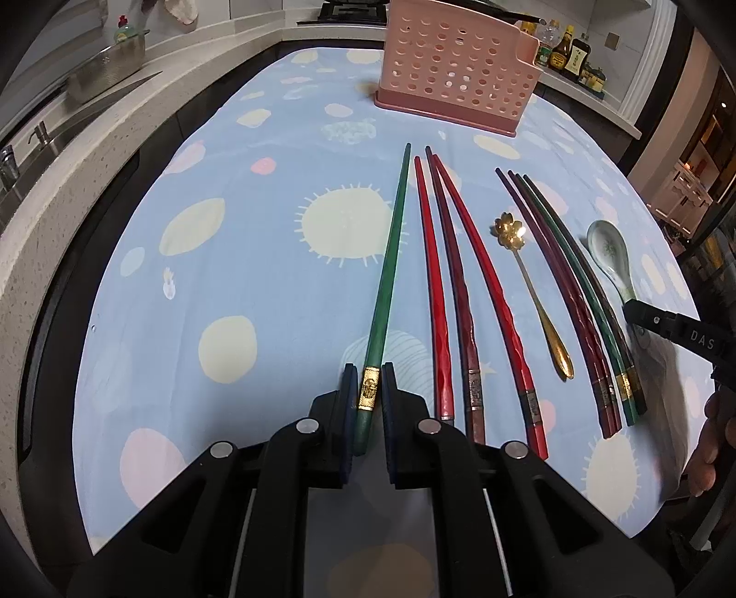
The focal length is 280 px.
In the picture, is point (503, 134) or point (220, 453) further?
point (503, 134)

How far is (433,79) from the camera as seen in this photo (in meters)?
0.234

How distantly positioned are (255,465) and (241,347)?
2.78 inches

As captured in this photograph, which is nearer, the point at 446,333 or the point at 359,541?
the point at 359,541

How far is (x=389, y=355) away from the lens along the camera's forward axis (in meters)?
0.131

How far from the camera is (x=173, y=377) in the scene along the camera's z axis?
0.112 metres

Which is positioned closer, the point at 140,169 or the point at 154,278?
the point at 154,278

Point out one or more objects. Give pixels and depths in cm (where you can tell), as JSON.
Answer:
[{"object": "gold flower spoon", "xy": [529, 285], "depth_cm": 16.1}, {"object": "pink perforated utensil holder", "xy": [453, 69], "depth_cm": 21.8}, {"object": "sink", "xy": [63, 136]}, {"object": "green chopstick", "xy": [389, 267], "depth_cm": 15.5}]

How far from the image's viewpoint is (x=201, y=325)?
0.417ft

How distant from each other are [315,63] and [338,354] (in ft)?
1.642

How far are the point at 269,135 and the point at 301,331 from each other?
0.187m

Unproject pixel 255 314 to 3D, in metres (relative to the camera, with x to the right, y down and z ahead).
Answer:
(-0.057, 0.008, 0.134)

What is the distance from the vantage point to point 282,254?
0.153 metres

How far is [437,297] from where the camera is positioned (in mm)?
147

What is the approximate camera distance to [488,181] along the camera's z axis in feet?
0.699

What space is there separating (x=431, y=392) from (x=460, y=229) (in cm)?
10.9

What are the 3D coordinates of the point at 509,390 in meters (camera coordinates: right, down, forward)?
(0.072, 0.047, 0.126)

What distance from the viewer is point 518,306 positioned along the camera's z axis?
152 millimetres
